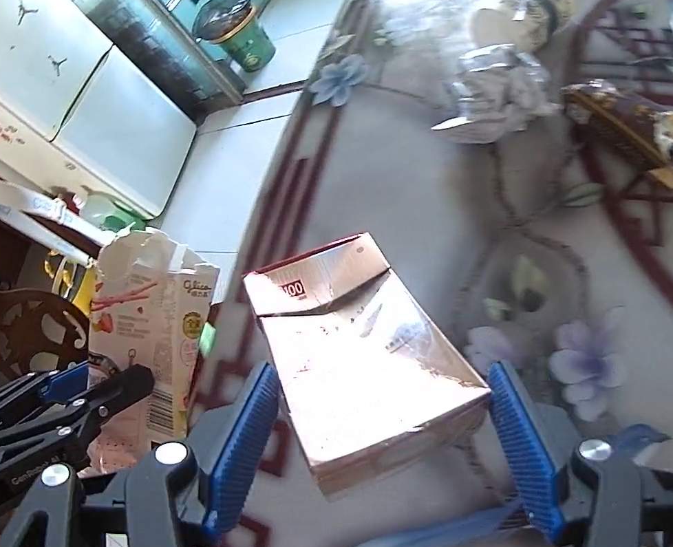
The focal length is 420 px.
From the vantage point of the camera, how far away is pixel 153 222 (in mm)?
1711

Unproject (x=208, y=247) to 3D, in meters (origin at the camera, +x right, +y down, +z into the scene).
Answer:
(-0.462, -0.092, 1.482)

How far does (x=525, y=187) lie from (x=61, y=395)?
317mm

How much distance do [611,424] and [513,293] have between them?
0.09 meters

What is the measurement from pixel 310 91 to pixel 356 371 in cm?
31.5

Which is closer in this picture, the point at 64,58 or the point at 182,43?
the point at 64,58

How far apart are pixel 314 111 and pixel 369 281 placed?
0.813 feet

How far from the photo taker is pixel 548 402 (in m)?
0.19

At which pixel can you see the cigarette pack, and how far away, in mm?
[366, 352], 129 mm

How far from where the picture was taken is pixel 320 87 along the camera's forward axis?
0.36 m

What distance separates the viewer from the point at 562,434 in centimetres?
7.8

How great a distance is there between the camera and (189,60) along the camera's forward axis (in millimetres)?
1577

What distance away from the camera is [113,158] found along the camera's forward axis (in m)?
1.45

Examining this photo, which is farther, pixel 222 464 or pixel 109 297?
pixel 109 297

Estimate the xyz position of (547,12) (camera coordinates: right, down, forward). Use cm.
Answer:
(15.2, -19.5, 24.3)

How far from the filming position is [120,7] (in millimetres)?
1313

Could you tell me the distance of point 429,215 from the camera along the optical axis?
10.34 inches

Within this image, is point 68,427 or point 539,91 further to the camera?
point 539,91
